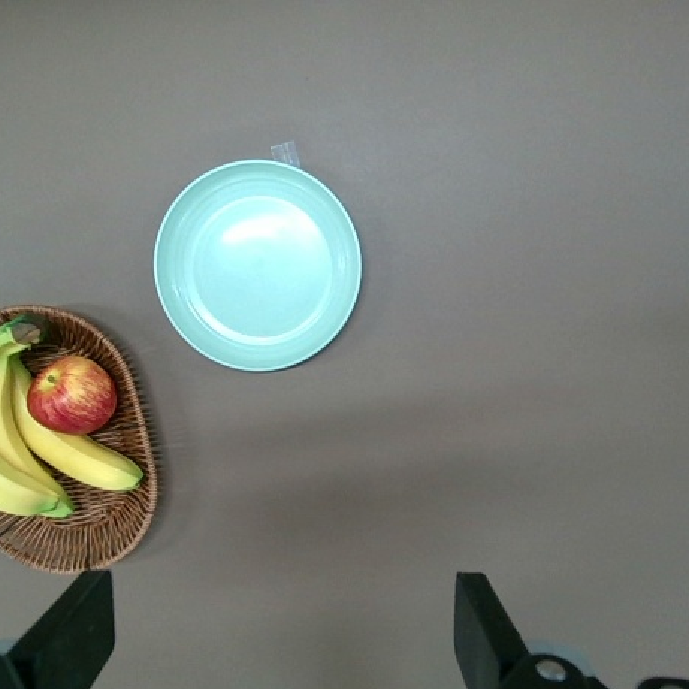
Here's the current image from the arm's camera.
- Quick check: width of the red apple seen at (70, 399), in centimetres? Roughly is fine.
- Something like 7 centimetres.
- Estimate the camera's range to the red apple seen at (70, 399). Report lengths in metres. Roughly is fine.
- Estimated at 0.53 metres.
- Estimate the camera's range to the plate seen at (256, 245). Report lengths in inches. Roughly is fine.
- Roughly 22 inches.
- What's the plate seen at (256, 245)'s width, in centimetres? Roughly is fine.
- That'd be about 20 centimetres.
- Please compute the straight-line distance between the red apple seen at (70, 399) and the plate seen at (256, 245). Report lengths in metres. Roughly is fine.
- approx 0.22 metres
